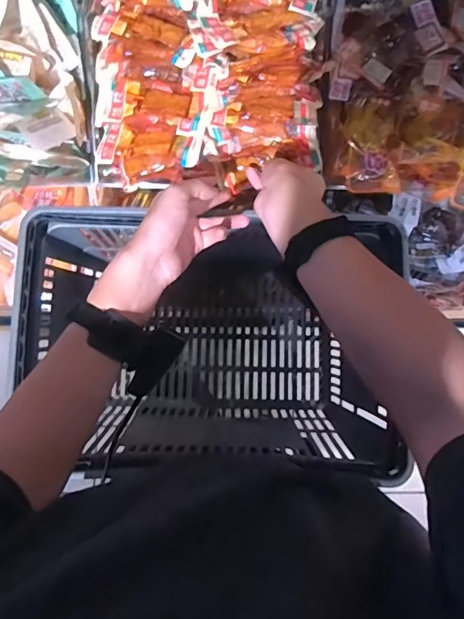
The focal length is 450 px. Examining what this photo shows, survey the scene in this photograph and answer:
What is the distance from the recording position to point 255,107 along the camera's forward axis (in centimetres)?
54.3

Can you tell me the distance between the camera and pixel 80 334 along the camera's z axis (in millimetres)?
405

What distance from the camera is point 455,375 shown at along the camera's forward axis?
305mm

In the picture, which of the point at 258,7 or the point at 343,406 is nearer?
the point at 258,7

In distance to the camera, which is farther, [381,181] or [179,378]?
[179,378]

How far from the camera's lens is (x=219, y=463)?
40.8cm

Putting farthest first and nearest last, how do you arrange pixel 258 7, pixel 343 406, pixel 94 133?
pixel 343 406 → pixel 94 133 → pixel 258 7

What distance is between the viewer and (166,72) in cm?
53.5

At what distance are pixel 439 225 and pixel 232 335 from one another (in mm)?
410

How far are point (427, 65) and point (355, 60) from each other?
90mm

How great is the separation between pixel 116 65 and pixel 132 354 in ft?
1.205

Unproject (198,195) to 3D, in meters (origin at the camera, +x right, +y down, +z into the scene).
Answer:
(-0.035, -0.122, 0.473)

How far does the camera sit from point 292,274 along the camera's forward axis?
430mm

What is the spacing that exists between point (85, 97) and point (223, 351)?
452mm

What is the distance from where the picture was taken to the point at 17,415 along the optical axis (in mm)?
397

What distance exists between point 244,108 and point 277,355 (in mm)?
423

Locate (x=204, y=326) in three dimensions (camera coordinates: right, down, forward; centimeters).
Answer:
(-4.9, 2.9, 80.4)

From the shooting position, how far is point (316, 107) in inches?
21.17

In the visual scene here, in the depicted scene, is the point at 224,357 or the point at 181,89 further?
the point at 224,357

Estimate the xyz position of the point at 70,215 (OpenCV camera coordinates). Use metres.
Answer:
(-0.205, -0.119, 0.565)

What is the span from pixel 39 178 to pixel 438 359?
1.712ft

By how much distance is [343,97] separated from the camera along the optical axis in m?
0.538

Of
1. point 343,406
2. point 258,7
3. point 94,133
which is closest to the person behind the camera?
point 258,7
